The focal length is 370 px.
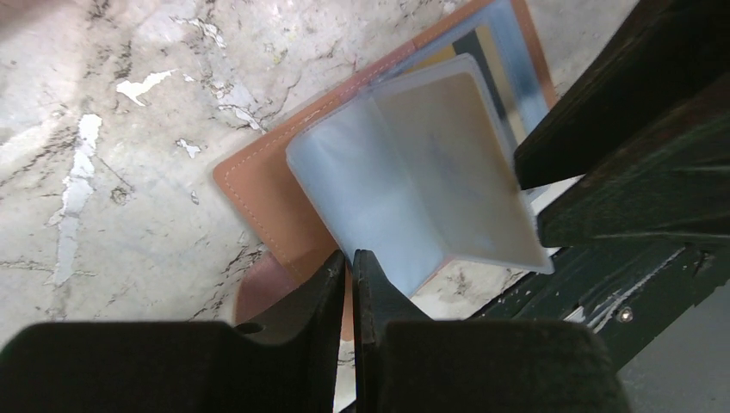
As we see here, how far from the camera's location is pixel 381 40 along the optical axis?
0.518ft

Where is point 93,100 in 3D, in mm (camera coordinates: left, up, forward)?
(95, 38, 127)

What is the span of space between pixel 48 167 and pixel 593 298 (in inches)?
11.72

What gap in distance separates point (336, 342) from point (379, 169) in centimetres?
7.1

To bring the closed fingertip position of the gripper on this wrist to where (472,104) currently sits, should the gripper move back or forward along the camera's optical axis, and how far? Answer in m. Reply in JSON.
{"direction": "back", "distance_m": 0.025}

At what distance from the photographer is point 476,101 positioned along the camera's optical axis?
0.122 m

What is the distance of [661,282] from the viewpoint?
26.9 cm

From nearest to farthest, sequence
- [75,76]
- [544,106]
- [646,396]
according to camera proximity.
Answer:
[75,76]
[544,106]
[646,396]

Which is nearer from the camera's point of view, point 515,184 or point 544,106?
point 515,184

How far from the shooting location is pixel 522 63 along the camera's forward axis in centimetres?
17.7

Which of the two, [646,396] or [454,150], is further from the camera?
[646,396]

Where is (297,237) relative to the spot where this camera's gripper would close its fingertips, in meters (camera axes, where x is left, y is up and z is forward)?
(0.024, 0.007, 0.015)

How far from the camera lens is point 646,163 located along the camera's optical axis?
88 mm

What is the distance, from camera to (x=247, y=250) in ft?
0.518

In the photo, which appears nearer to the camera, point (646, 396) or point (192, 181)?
point (192, 181)

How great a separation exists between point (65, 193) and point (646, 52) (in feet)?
0.617

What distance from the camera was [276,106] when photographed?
14.9 centimetres

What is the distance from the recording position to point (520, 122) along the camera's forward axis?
0.181 meters

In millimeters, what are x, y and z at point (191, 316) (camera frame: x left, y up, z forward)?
(74, -44, 156)

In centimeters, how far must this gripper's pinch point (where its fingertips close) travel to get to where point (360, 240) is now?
0.8

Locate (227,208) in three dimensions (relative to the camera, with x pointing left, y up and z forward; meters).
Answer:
(0.057, 0.001, 0.151)

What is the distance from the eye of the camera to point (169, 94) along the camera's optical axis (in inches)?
5.29

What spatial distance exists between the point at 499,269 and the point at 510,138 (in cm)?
7.6

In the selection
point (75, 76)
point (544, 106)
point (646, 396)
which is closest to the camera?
point (75, 76)

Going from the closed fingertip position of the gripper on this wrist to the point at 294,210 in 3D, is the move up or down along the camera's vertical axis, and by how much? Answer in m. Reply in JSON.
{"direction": "up", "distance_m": 0.019}

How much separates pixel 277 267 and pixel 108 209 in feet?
0.221

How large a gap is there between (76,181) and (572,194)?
16.1cm
